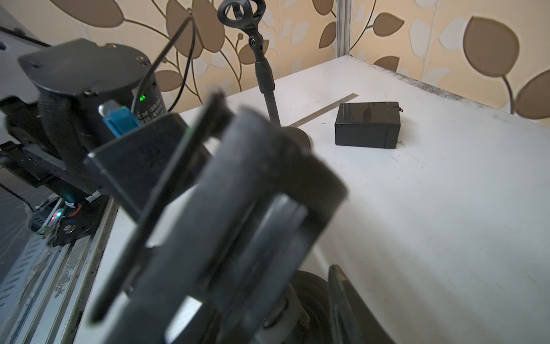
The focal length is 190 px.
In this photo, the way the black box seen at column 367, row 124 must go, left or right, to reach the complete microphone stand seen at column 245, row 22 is left.
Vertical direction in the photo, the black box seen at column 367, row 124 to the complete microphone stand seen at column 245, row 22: up.
